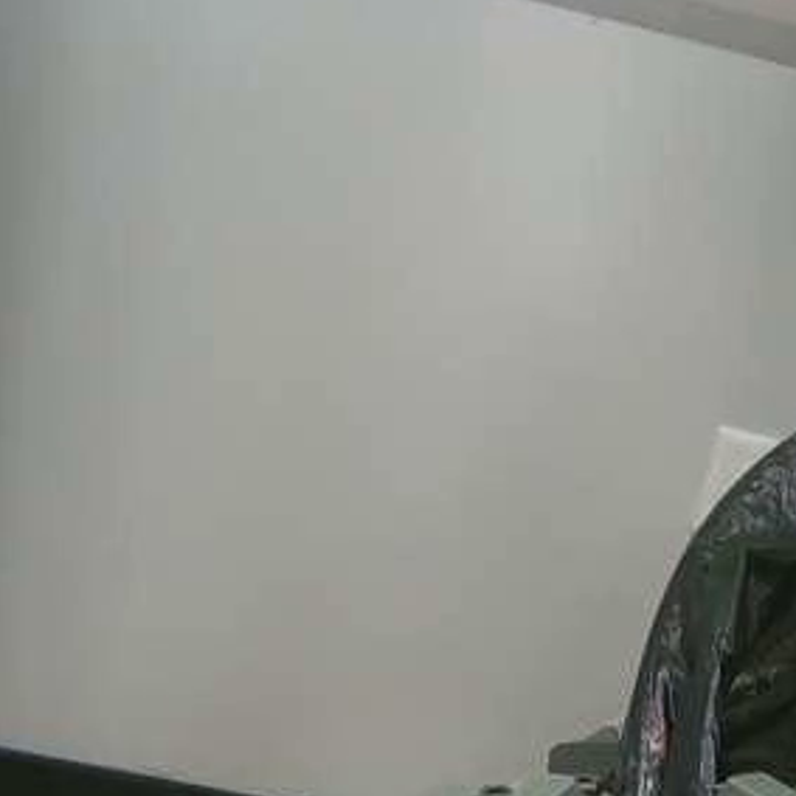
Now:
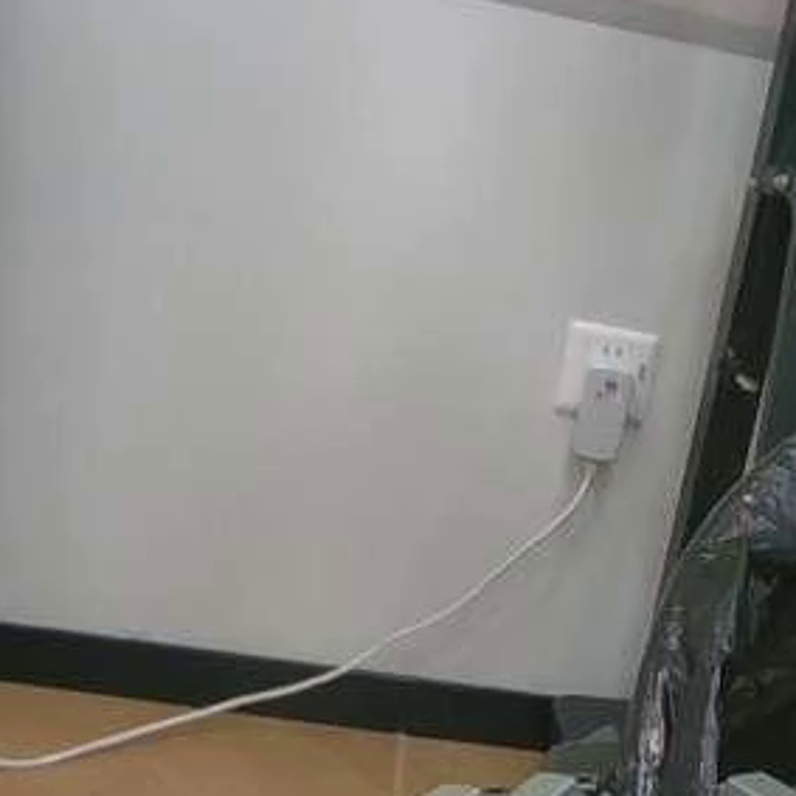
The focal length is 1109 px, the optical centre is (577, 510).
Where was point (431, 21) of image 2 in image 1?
[575, 52]
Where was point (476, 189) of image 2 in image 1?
[616, 263]
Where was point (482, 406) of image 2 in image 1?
[603, 527]
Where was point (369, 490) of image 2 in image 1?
[458, 620]
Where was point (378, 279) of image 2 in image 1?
[486, 367]
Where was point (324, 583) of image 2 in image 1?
[395, 727]
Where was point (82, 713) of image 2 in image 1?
out of view
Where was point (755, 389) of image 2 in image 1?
out of view
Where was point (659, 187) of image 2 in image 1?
out of view
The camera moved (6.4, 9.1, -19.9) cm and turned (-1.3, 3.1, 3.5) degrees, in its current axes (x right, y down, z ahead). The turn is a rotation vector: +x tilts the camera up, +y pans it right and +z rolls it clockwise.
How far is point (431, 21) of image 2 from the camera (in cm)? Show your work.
Match in image 1: (575, 52)
Lens distortion: small
With the camera's turn undone = (575, 52) rotated by (1.3, -3.1, -3.5) degrees = (486, 24)
Shift in x = 486 - 431 = 55 px
Pixels from centre = 486 - 577 = -91 px
Depth = (focal length × move right - pixels from centre × move ahead) / shift = (1109 × 6.4 - (-91) × (-19.9)) / 55 = (7097.6 - 1810.9) / 55 = 5286.7 / 55 = 96.1 cm
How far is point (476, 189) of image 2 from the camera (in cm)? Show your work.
Match in image 1: (616, 263)
Lens distortion: small
With the camera's turn undone = (616, 263) rotated by (1.3, -3.1, -3.5) degrees = (540, 236)
Shift in x = 540 - 476 = 64 px
Pixels from centre = 540 - 577 = -37 px
Depth = (focal length × move right - pixels from centre × move ahead) / shift = (1109 × 6.4 - (-37) × (-19.9)) / 64 = (7097.6 - 736.3) / 64 = 6361.3 / 64 = 99.4 cm
